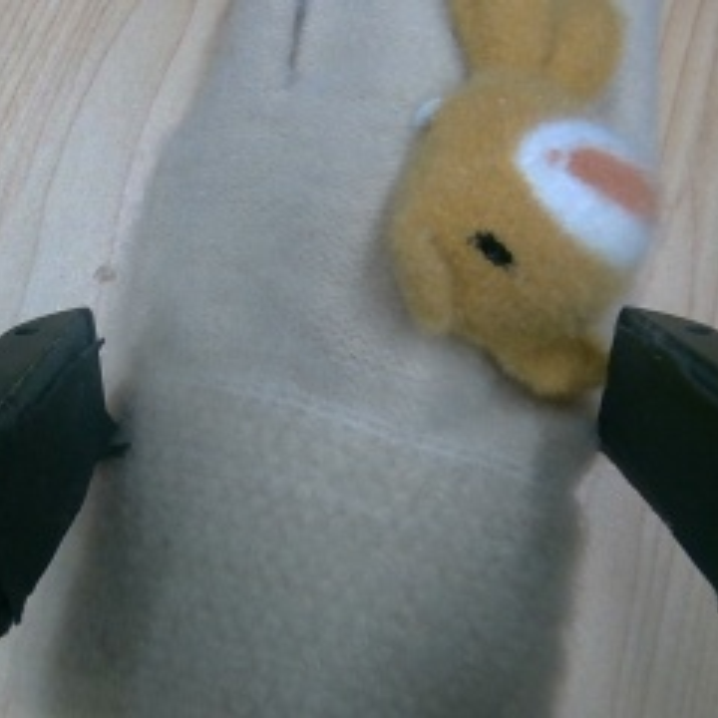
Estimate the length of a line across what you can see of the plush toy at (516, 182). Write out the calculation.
True size ≈ 3.2 cm
Endpoints: (414, 153), (650, 220)
Size in pixels = √((650 − 414)² + (220 − 153)²) = 245 px
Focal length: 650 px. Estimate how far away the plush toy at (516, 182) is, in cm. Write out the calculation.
Depth = focal length × true size / size in pixels = 650 × 3.2 / 245 = 8.5 cm
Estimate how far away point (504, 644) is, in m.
0.078
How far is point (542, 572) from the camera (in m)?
0.081
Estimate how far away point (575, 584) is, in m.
0.123
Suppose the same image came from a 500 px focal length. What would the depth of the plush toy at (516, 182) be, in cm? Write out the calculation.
Depth = focal length × true size / size in pixels = 500 × 3.2 / 245 = 6.5 cm
